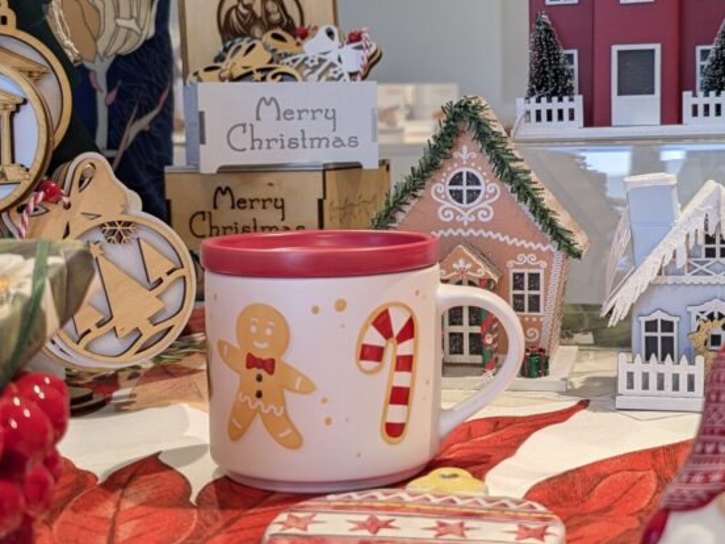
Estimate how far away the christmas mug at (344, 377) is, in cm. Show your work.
Opposite edges: (207, 356), (525, 356)
True size ≈ 12.4 cm
Apparent size = 525 - 207 = 318 px
Focal length ≈ 1190 px
Depth = focal length * true size / apparent size = 1190 * 12.4 / 318 = 46.4 cm
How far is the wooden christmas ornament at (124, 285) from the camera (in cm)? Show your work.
Opposite edges: (34, 192), (162, 353)
True size ≈ 10.6 cm
Apparent size = sqrt((162 - 34)^2 + (353 - 192)^2) = 206 px
Depth = focal length * true size / apparent size = 1190 * 10.6 / 206 = 61.2 cm
